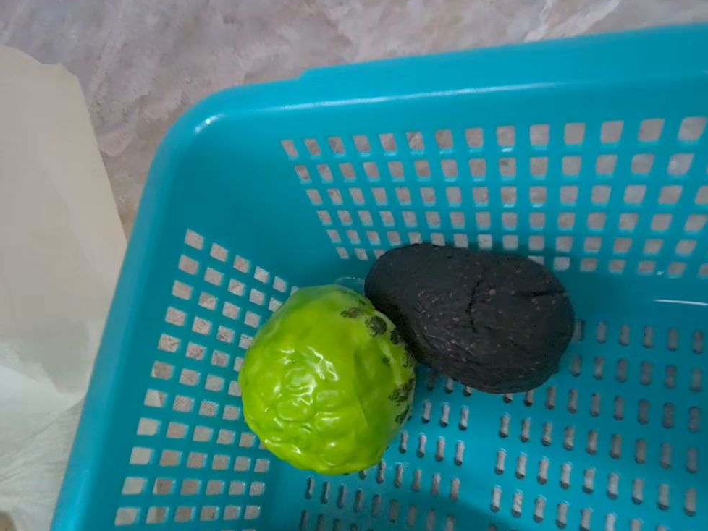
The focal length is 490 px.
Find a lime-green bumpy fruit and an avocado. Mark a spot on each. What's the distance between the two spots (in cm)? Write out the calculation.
Lime-green bumpy fruit: pixel (328, 377), depth ~ 18.9 cm
Avocado: pixel (478, 309), depth ~ 19.6 cm
Difference across the image ~ 6.5 cm
Depth difference = 19.6 - 18.9 = 0.7 cm
Total distance = sqrt(difference across the image**2 + depth difference**2) = sqrt(6.5**2 + 0.7**2) = 6.5 cm
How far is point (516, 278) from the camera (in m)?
0.197
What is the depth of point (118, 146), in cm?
38.4
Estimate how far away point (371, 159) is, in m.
0.194
